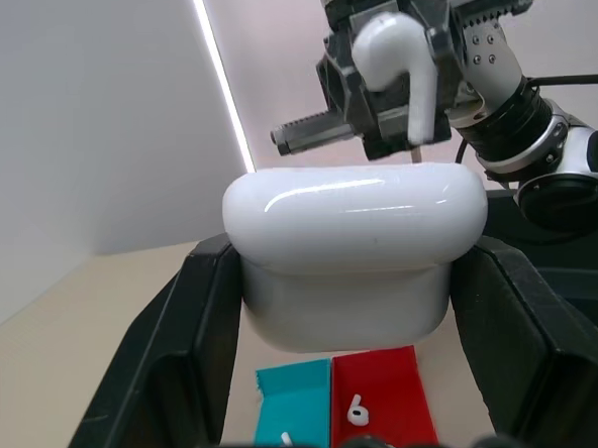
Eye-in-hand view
Which is further off, the point at <494, 28> or the point at <538, 304>?
point at <494, 28>
Tell me which of the point at <509, 428> and the point at <311, 334> sits nearer to the lens.
point at <509, 428>
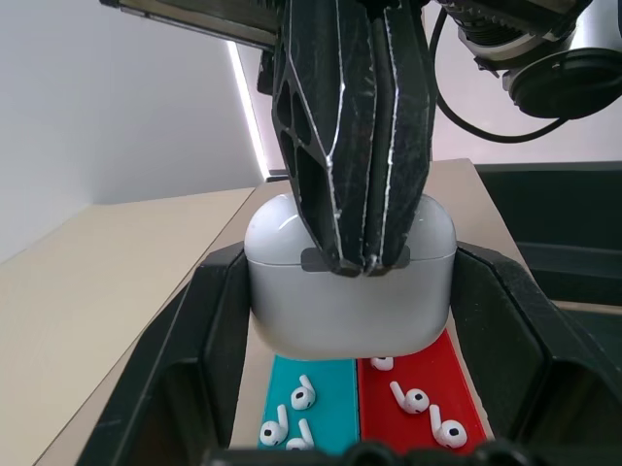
Which is further off, the white case at <349, 291> or the point at <390, 211>?
white case at <349, 291>
Tell me which of the point at <31, 242> and the point at <71, 405> sits nearer to the lens.
point at <71, 405>
